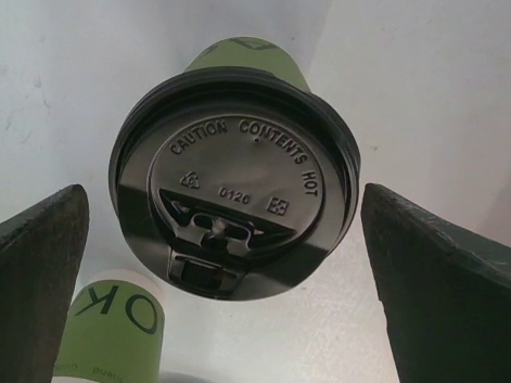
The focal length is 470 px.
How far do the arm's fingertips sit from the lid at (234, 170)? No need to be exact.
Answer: about 1 cm
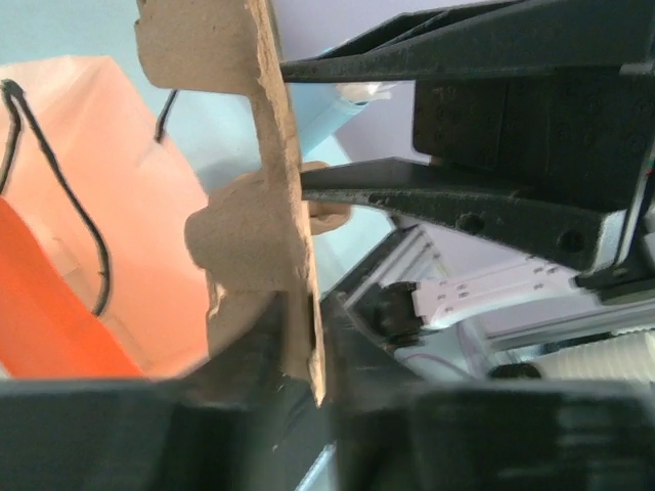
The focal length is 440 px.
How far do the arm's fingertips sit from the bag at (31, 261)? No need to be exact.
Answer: about 17 cm
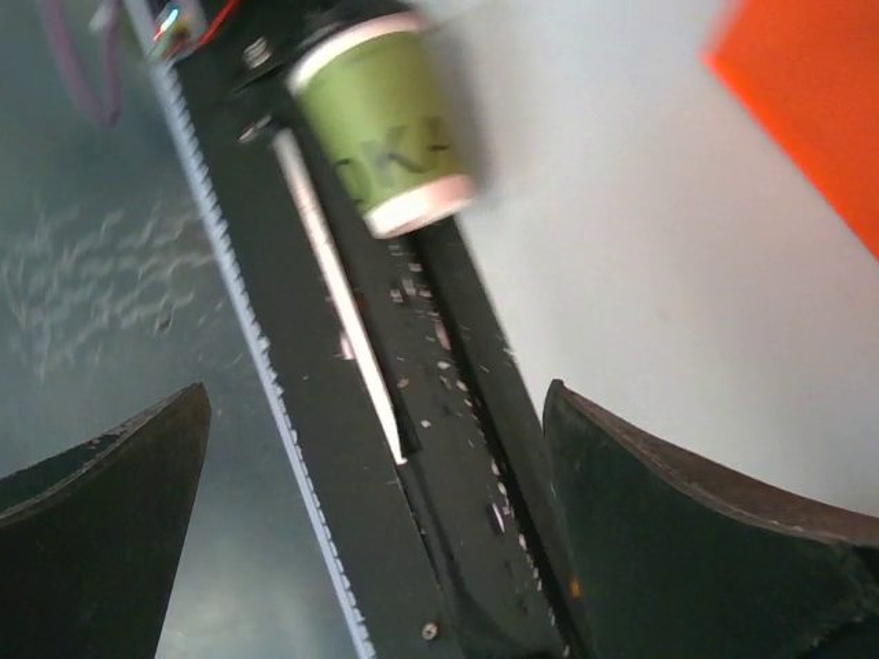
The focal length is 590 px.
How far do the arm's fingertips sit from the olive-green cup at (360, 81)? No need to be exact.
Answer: about 22 cm
